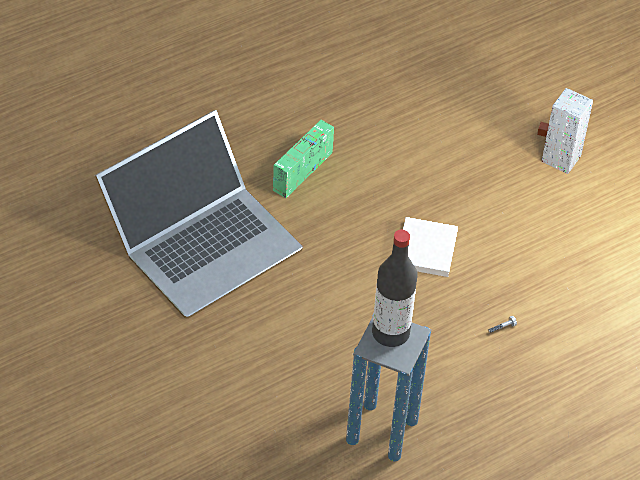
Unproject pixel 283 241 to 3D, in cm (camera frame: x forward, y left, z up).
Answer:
(433.8, 8.3, -0.3)

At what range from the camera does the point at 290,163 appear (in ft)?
14.37

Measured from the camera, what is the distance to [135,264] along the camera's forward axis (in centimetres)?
428.9

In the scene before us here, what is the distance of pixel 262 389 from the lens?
13.431 ft

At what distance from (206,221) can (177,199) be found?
85mm

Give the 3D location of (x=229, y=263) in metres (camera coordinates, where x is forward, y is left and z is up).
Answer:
(4.292, 0.203, -0.053)

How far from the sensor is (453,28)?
4.81m

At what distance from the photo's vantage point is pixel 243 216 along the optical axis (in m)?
4.38

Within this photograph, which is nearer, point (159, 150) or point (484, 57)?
point (159, 150)

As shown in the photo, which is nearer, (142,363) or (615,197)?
(142,363)

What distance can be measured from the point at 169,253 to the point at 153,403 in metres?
0.40

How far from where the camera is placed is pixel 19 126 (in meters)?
4.54

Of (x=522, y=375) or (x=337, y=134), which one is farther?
(x=337, y=134)

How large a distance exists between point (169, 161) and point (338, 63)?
615mm

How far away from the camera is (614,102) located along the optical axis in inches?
183.90

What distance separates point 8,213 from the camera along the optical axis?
14.347 ft

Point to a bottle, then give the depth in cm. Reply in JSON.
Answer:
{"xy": [395, 294], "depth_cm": 365.4}

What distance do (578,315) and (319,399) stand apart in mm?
624
